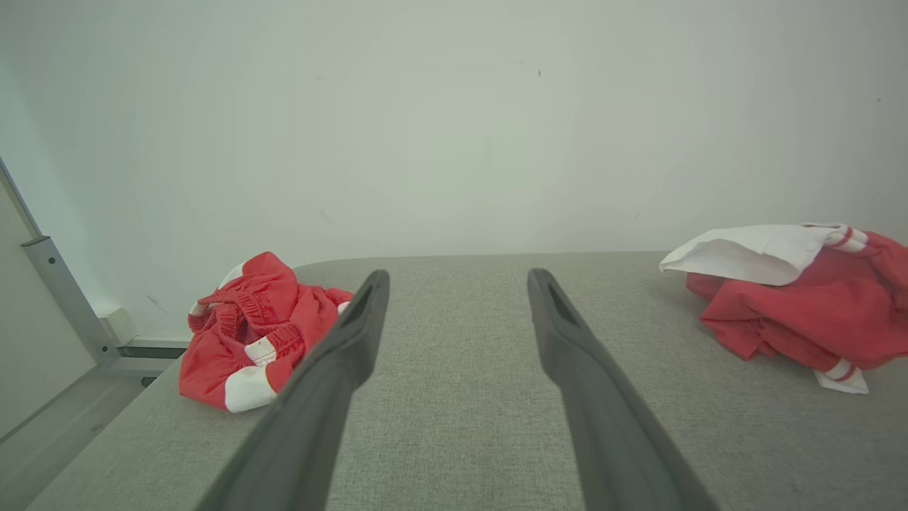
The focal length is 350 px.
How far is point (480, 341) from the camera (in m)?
0.32
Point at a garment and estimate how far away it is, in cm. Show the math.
Location: (259, 321)
Endpoints: (195, 399), (295, 275)
Apparent size = √((295 - 195)² + (399 - 275)²) = 159 px
Physical size ≈ 15.4 cm
Depth = focal length × physical size / apparent size = 350 × 15.4 / 159 = 33.9 cm
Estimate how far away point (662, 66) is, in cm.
53.1
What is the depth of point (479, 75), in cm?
55.8
